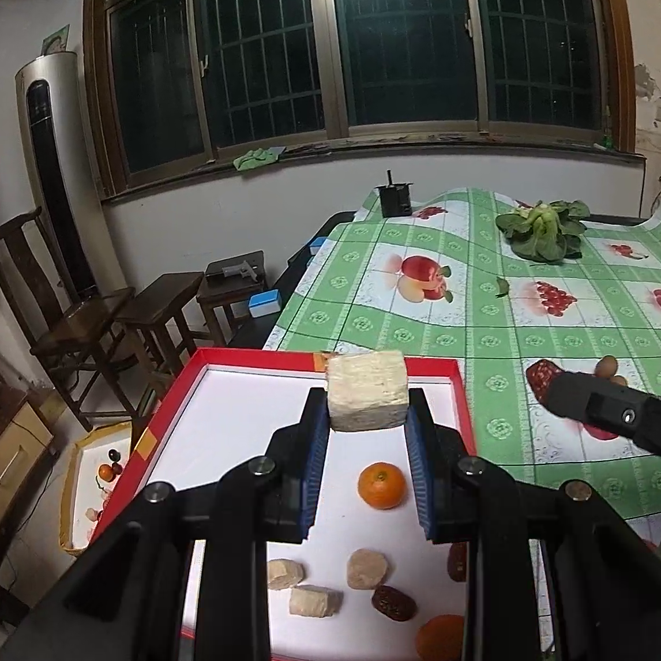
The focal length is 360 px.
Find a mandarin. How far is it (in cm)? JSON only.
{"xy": [381, 486], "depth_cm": 21.0}
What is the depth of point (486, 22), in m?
1.054
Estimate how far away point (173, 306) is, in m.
1.189
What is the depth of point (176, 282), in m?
1.308
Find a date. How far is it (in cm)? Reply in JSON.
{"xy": [394, 602], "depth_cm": 15.0}
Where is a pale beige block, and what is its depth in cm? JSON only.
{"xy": [367, 397], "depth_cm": 10.7}
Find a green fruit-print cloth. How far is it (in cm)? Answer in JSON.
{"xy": [571, 286], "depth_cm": 46.0}
